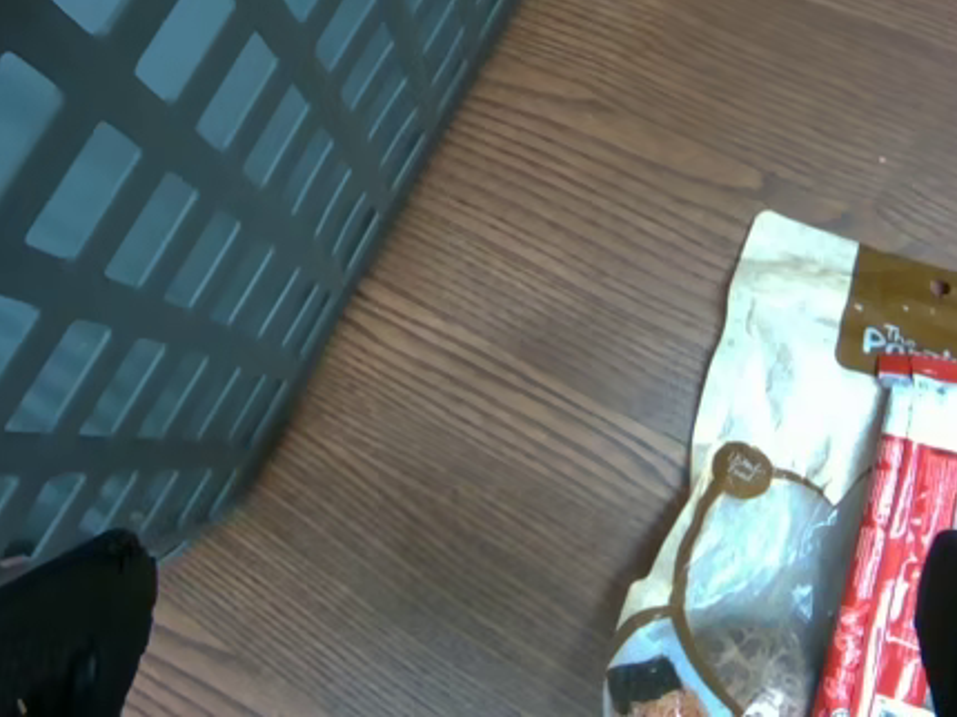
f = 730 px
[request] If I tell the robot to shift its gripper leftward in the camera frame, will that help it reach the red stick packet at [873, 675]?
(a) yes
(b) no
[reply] b
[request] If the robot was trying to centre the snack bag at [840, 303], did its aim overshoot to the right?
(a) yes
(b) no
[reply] b
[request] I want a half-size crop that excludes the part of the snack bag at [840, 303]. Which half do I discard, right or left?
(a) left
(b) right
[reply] b
